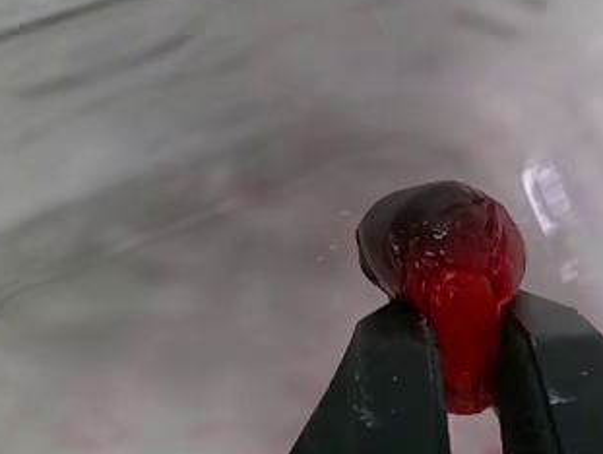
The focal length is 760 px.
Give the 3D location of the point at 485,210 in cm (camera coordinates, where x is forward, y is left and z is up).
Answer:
(9.4, -2.3, 0.2)

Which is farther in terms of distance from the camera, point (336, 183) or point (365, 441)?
point (336, 183)

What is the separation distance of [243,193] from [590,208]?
66 millimetres

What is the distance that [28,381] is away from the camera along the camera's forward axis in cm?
14.4

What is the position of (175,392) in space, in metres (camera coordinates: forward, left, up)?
(0.145, 0.023, -0.031)

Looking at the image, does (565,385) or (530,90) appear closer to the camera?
(565,385)

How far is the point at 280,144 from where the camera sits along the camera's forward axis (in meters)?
0.143

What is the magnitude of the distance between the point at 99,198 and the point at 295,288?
3.9 centimetres

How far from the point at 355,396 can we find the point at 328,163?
7.6 cm

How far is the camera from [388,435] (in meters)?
0.067

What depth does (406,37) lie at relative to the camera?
142 millimetres

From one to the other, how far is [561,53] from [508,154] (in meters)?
0.022

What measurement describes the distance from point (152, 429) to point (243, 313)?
0.027m

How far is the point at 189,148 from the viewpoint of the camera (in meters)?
0.143

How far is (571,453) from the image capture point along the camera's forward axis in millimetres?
62

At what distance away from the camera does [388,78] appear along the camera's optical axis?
0.143m

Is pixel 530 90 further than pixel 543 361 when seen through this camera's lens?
Yes

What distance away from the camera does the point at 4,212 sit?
0.144 m

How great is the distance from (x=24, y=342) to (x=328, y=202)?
0.061 m

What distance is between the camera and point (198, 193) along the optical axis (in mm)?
143

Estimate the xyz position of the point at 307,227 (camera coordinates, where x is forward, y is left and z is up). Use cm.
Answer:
(14.4, -0.1, 0.0)
